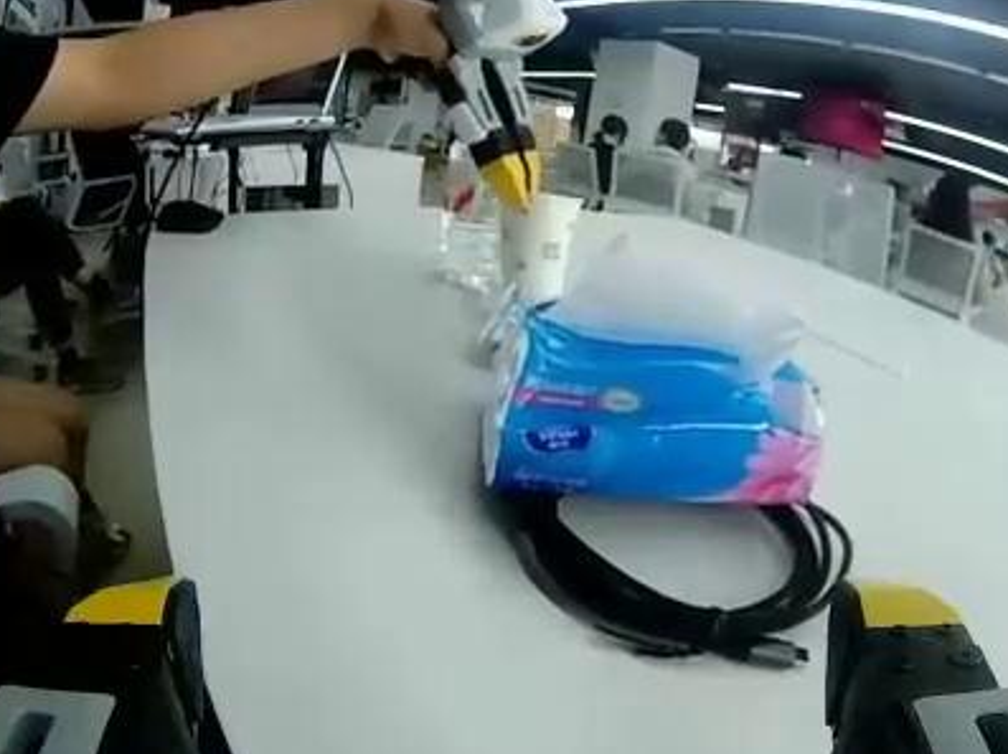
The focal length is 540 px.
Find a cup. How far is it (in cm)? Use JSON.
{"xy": [537, 239], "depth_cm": 42.8}
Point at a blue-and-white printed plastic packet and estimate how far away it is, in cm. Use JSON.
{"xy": [648, 389], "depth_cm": 21.2}
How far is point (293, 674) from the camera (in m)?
0.126
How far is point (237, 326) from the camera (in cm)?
34.7
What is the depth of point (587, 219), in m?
0.998
